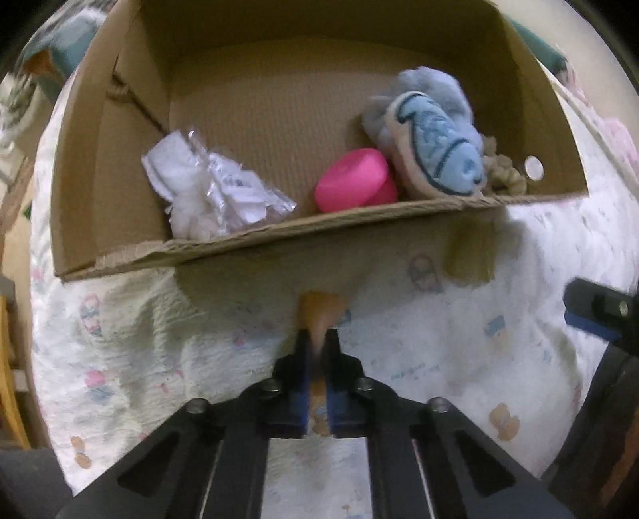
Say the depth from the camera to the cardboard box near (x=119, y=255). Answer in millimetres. Roughly 49 millimetres.
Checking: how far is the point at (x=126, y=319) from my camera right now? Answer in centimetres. It's roughly 10.7 centimetres from the lens.
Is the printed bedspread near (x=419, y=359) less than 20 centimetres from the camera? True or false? True.
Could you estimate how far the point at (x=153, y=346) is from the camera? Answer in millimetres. It's about 110 millimetres away.
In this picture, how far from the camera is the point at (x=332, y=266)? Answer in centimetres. Close to 13.5 centimetres.
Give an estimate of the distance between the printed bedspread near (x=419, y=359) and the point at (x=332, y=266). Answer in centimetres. I get 7.4 centimetres.
